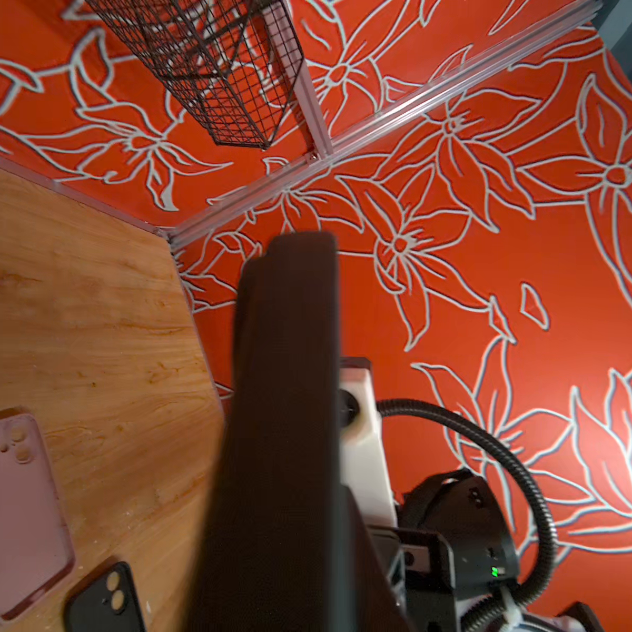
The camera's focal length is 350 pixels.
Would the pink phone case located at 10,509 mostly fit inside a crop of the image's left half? Yes
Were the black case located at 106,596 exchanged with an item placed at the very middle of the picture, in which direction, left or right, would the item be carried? Left
